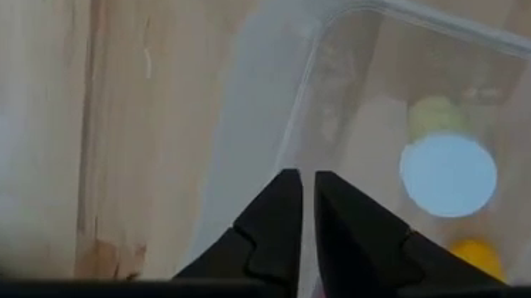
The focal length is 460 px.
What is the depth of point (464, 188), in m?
0.141
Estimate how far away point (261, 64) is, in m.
0.215
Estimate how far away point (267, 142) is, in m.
0.226
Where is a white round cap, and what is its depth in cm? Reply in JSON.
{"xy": [449, 173], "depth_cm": 14.1}
